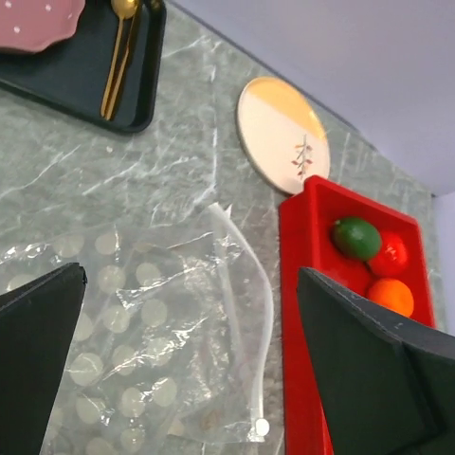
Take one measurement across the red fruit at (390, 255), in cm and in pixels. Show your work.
Physical size: about 7.3 cm
Endpoints: (381, 276), (399, 236)
Size in pixels = sqrt((399 - 381)^2 + (276 - 236)^2) = 44 px
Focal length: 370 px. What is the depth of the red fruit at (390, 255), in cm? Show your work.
Distance = focal length * physical size / size in pixels = 370 * 7.3 / 44 = 61.4 cm
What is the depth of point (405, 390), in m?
0.070
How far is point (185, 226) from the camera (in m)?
0.459
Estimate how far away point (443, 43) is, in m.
0.562
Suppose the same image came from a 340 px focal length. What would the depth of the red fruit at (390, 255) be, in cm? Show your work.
Distance = focal length * physical size / size in pixels = 340 * 7.3 / 44 = 56.4 cm
